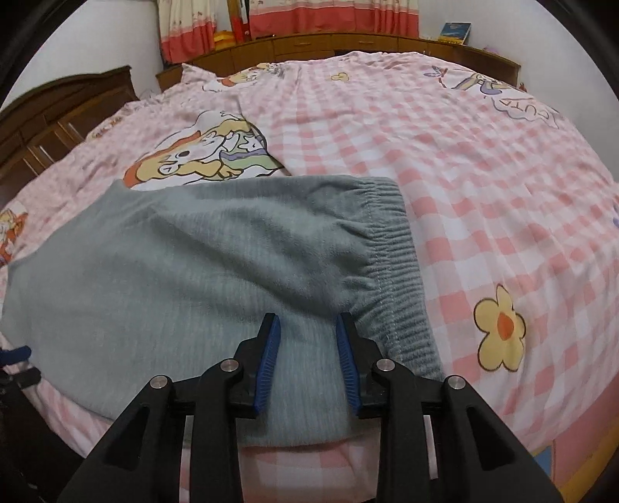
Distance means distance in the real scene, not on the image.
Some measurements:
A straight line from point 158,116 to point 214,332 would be 62cm long.
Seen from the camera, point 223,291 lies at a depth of 12cm.
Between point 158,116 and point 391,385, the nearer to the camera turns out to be point 391,385.
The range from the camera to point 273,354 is 9cm.
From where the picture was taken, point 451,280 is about 11cm away.
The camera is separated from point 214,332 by 11cm.
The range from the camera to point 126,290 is 12cm.
